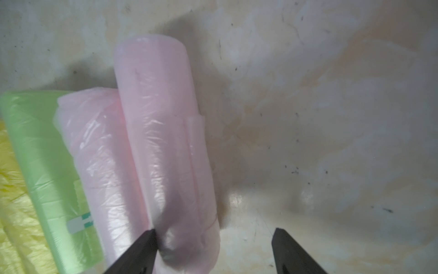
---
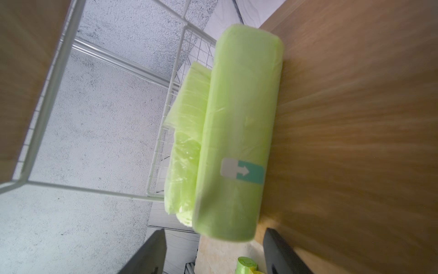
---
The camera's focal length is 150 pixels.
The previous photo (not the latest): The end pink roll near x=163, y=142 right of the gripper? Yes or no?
no
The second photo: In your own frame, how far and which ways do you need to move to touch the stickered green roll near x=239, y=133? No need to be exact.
13 mm right, 53 mm up and 23 mm forward
